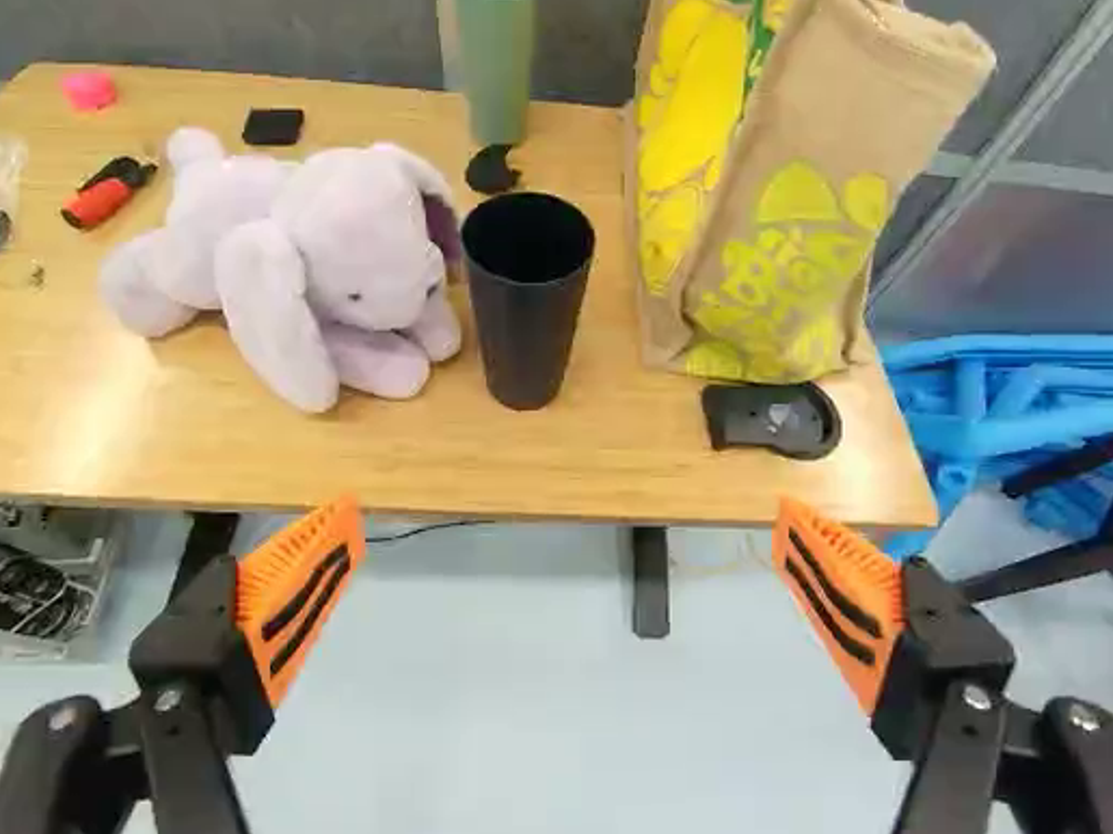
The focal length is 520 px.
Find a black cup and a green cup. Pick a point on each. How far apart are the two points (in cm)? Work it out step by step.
Black cup: at (528, 294), depth ≈ 31.7 cm
Green cup: at (500, 48), depth ≈ 55.0 cm
Difference in the image plane ≈ 31.6 cm
Depth difference = 55.0 - 31.7 = 23.3 cm
Straight-line distance = √(difference in the image plane² + depth difference²) = √(31.6² + 23.3²) = 39.3 cm
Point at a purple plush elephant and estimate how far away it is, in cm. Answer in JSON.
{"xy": [297, 262], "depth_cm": 32.8}
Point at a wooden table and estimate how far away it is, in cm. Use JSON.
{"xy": [569, 472], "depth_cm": 42.8}
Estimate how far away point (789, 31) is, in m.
0.26
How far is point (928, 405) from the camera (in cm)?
114.5
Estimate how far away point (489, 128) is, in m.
0.63
